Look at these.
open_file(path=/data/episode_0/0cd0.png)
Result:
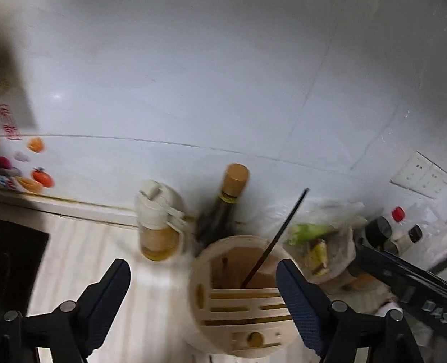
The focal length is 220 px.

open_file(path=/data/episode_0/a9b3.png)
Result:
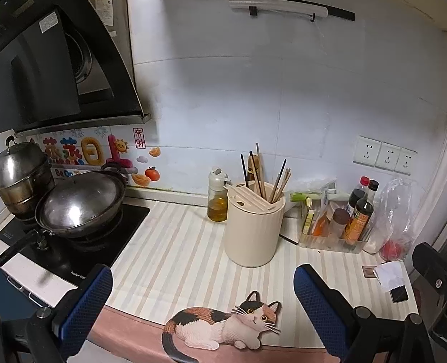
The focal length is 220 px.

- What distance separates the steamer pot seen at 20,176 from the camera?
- 564 mm
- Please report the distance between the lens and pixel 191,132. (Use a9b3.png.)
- 687 mm
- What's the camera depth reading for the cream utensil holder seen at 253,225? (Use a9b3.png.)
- 502 mm
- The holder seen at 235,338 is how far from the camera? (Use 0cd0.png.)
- 186 mm
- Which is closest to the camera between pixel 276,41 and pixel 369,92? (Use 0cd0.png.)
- pixel 276,41
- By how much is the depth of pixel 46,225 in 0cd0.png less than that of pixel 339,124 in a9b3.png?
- 198 mm
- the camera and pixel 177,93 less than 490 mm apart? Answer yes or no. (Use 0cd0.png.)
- yes
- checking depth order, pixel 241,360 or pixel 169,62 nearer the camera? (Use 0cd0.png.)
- pixel 169,62
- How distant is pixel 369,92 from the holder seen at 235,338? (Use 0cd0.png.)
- 348 mm
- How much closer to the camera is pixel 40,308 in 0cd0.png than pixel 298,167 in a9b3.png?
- 421 mm
